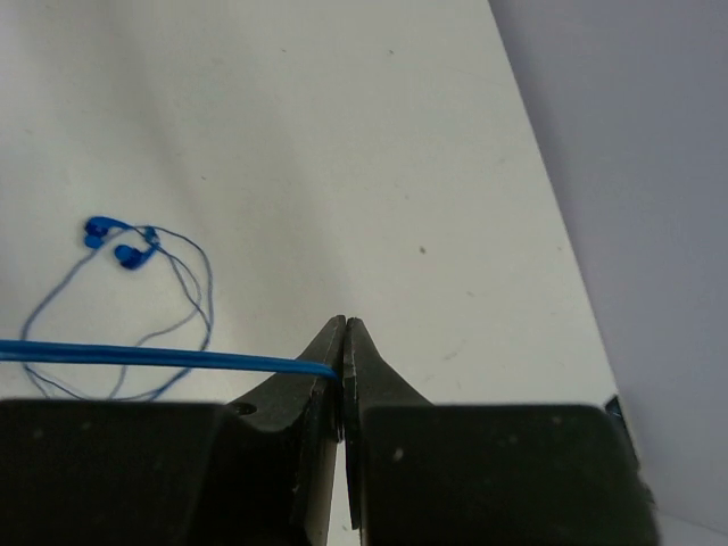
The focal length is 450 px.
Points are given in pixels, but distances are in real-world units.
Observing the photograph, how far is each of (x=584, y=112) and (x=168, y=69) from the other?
0.42 metres

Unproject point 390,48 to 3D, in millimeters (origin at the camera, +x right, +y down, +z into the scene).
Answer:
(27, -240, 460)

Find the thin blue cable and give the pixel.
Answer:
(159, 360)

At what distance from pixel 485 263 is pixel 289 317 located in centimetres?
23.0

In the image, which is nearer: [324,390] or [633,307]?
[324,390]

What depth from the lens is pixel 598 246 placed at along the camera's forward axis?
532 mm

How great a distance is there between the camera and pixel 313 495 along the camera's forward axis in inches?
2.62

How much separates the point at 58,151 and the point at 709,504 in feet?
2.52

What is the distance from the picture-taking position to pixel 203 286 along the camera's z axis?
0.35 metres

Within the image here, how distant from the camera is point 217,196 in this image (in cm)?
36.6

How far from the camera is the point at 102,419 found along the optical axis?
3.3 centimetres

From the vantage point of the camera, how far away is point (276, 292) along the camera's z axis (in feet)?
1.25

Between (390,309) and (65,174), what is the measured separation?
286mm

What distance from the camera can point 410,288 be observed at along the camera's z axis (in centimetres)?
44.4

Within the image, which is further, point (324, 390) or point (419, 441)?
point (324, 390)

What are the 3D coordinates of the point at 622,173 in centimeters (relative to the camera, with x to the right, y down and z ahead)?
(27.9, -11.5, 47.7)

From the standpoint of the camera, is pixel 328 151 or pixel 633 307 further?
pixel 633 307

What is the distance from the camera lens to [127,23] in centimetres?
34.6
